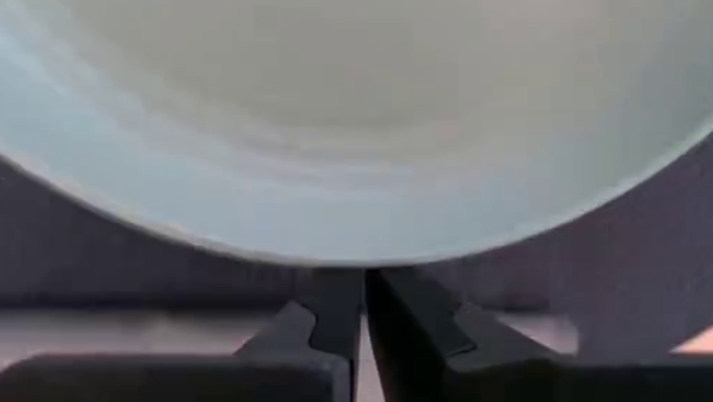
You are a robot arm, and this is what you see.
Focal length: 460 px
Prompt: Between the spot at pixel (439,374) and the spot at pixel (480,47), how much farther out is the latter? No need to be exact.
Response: 4cm, approximately.

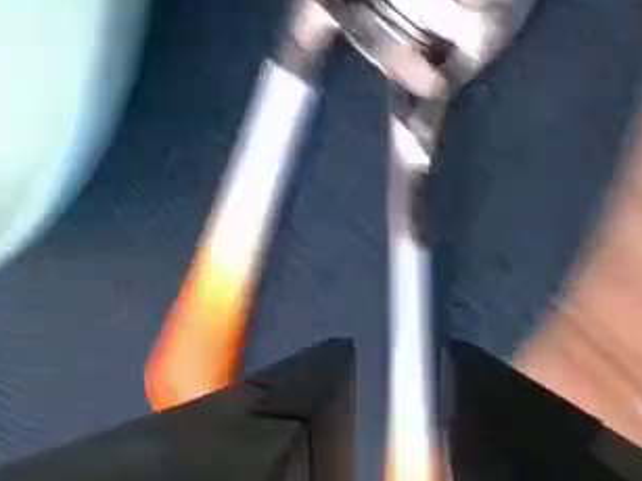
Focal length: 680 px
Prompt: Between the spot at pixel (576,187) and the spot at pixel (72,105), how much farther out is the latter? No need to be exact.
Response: 5cm, approximately.

